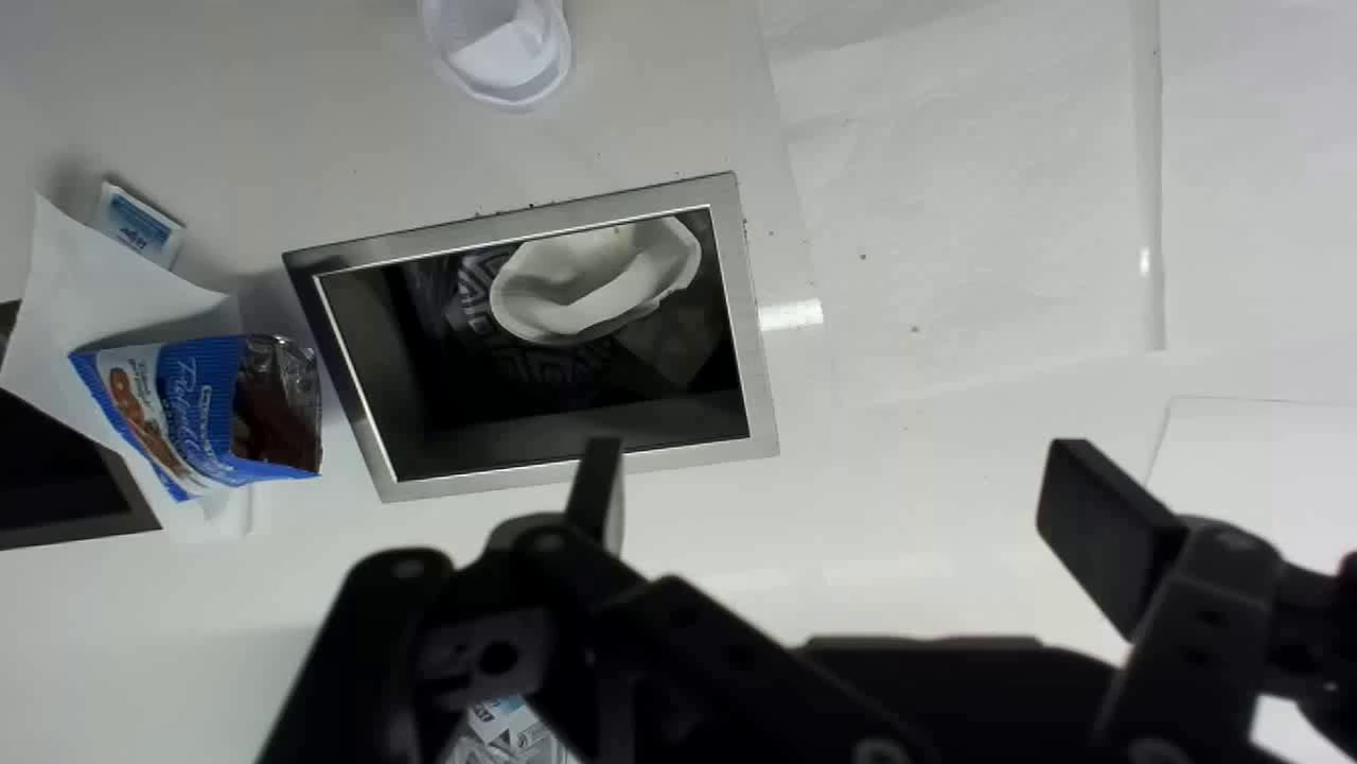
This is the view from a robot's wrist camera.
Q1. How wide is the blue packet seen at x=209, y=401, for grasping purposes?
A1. Around 0.097 meters.

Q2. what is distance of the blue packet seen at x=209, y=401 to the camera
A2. Around 0.452 meters.

